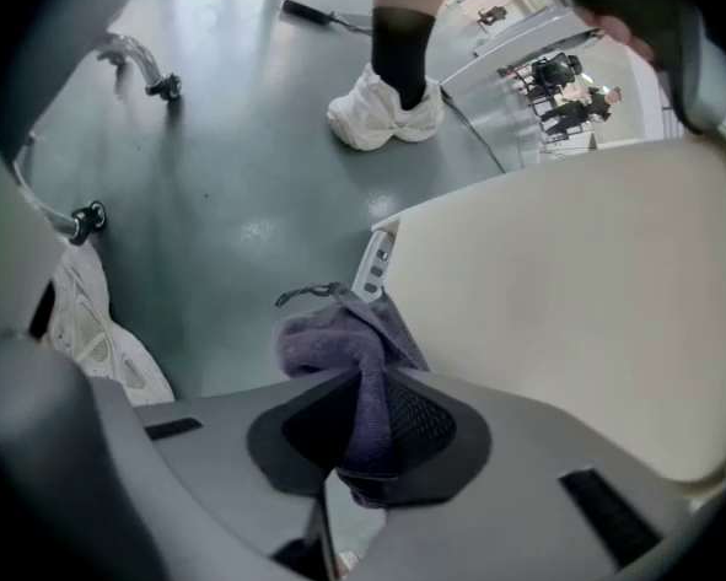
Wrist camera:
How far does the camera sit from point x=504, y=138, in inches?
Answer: 24.2 in
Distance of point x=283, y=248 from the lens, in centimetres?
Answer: 23.3 cm
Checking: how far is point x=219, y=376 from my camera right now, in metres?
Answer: 0.202 m
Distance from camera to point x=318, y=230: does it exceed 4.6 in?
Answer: yes
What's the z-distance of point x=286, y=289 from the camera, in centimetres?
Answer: 23.9 cm
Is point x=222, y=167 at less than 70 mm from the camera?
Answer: no
